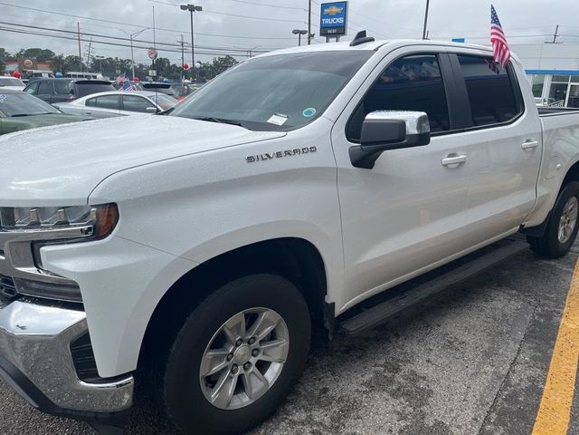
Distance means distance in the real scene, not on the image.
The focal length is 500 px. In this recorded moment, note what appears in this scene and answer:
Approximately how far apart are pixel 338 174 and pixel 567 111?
10.9ft

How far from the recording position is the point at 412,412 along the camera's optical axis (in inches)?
104

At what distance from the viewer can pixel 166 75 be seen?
208ft

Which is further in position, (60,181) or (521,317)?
(521,317)

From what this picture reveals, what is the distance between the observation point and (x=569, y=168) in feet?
15.0

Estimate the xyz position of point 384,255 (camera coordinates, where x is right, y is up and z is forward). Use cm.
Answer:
(53, -21, 282)

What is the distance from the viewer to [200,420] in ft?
7.23

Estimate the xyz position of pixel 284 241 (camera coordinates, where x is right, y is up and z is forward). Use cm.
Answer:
(-2, -11, 239)

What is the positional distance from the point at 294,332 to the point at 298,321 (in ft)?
0.19

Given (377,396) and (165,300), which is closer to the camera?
(165,300)

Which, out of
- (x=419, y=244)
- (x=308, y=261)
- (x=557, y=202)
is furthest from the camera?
(x=557, y=202)

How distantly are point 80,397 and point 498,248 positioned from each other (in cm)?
356

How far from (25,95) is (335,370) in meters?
7.35

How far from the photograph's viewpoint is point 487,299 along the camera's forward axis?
409 cm

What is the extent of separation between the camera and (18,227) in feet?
5.97

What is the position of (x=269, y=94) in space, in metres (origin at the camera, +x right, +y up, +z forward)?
(-0.12, 0.71, 2.91)

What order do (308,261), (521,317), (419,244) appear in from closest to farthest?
(308,261), (419,244), (521,317)

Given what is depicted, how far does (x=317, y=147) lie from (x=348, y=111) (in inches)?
12.9

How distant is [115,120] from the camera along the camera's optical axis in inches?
115

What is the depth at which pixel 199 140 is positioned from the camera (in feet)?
7.30

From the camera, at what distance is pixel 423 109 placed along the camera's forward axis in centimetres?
308

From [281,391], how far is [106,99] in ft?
33.3
